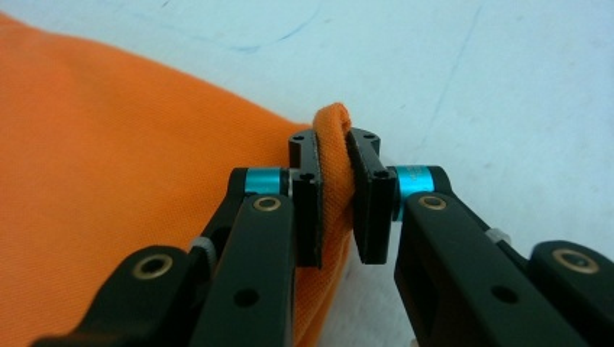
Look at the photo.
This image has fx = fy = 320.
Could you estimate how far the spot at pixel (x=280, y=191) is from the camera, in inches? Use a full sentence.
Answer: Relative to the camera, the spot at pixel (x=280, y=191) sits at a depth of 3.4 in.
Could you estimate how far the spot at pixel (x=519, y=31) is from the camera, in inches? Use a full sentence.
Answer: Relative to the camera, the spot at pixel (x=519, y=31) sits at a depth of 5.7 in.
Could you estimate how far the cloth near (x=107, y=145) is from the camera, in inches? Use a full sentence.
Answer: Relative to the camera, the cloth near (x=107, y=145) sits at a depth of 4.8 in.
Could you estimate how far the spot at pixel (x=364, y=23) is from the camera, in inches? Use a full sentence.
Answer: Relative to the camera, the spot at pixel (x=364, y=23) sits at a depth of 6.0 in.
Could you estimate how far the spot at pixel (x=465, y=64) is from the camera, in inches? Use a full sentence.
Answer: Relative to the camera, the spot at pixel (x=465, y=64) sits at a depth of 5.5 in.
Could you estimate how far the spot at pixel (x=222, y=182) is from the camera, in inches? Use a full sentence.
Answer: Relative to the camera, the spot at pixel (x=222, y=182) sits at a depth of 4.4 in.
